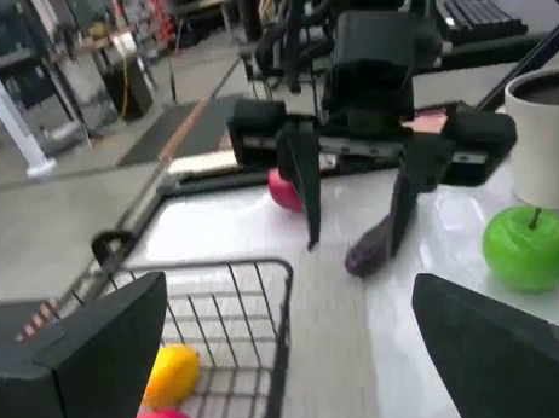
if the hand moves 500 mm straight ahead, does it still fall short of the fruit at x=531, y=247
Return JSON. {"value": false}
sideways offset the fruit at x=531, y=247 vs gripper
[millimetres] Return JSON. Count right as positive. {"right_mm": 240}
